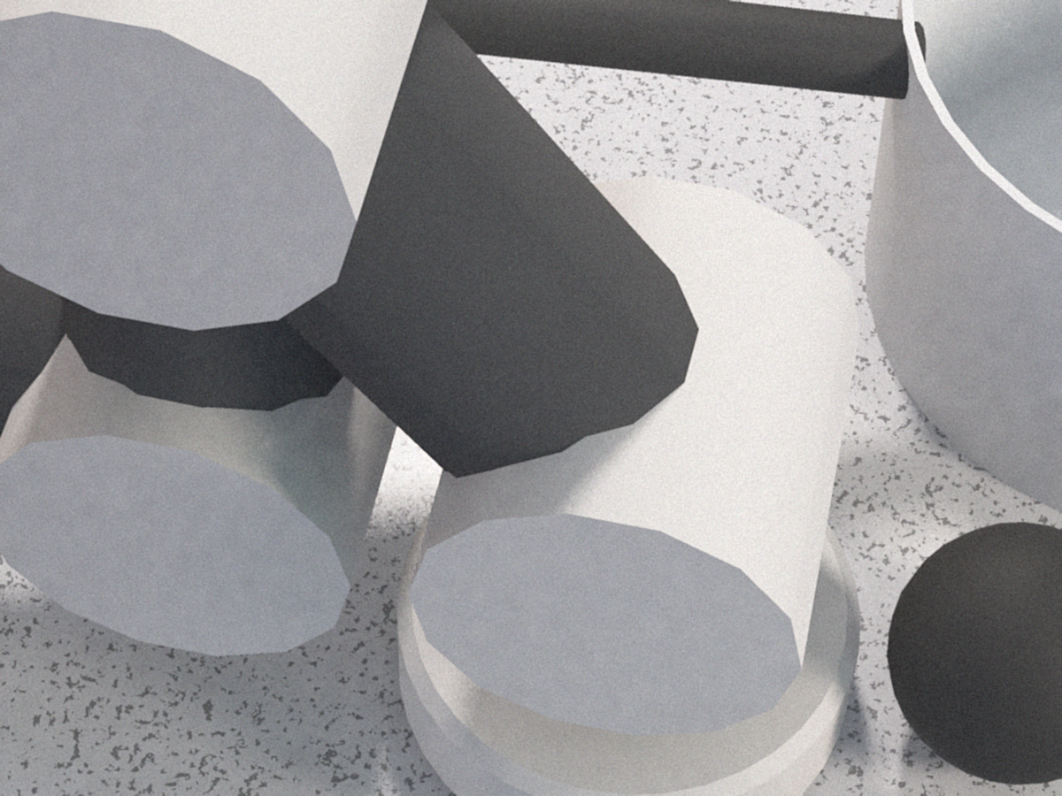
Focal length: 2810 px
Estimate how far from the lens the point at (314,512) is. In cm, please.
67.4
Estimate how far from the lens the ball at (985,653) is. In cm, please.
71.2
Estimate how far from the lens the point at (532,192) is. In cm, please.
62.0
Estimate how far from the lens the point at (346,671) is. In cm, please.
77.7
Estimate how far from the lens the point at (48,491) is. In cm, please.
68.5
